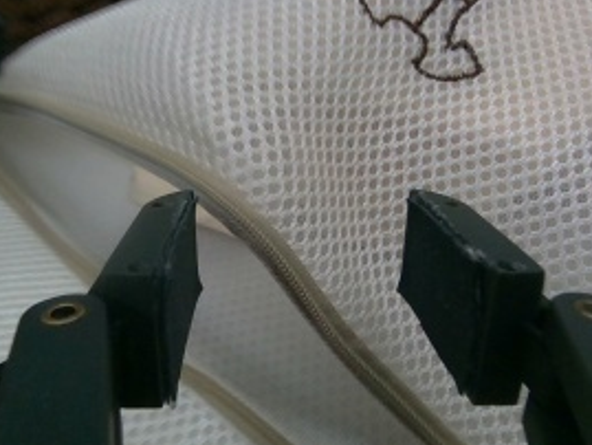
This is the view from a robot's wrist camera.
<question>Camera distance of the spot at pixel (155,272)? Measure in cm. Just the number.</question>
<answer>7.1</answer>
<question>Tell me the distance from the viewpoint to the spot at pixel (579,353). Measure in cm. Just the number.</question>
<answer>6.6</answer>
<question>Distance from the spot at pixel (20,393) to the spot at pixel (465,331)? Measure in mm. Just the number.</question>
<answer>69</answer>
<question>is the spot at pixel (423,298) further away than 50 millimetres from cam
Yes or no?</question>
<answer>Yes</answer>
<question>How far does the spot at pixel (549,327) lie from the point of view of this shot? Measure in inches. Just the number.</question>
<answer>3.0</answer>
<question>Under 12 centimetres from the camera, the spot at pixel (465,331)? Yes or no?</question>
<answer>Yes</answer>
